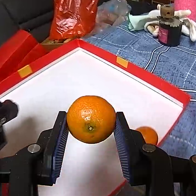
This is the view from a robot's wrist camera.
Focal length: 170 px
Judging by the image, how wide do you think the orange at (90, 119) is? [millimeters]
roughly 32 millimeters

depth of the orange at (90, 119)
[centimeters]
Its depth is about 10.2 centimeters.

